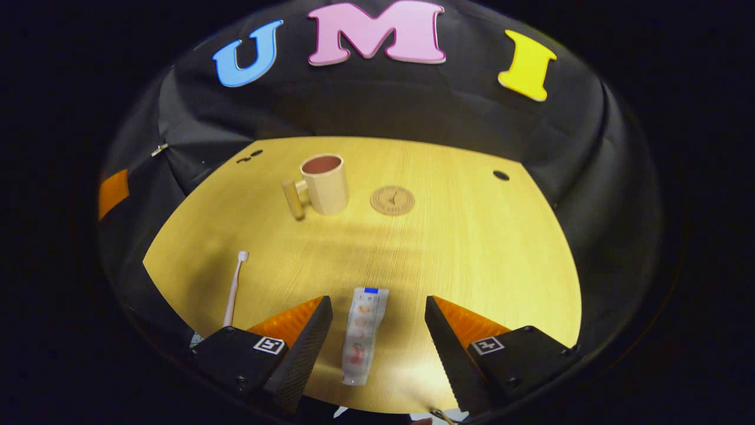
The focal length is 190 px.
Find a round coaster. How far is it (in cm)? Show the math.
Pixel: (392, 199)
Edge pixels: (370, 200), (414, 200)
Apparent span = 414 - 370 = 44 px
Actual span ~ 9.5 cm
Depth = focal length * actual span / apparent span = 190 * 9.5 / 44 = 41.0 cm
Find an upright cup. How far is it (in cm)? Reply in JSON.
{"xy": [324, 183], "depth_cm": 30.1}
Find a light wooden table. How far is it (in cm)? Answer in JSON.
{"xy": [472, 247], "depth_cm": 30.0}
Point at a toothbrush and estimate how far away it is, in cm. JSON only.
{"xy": [234, 287], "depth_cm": 22.9}
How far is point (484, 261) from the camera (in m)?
0.277
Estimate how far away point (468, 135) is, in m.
0.518
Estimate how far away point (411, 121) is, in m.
0.520
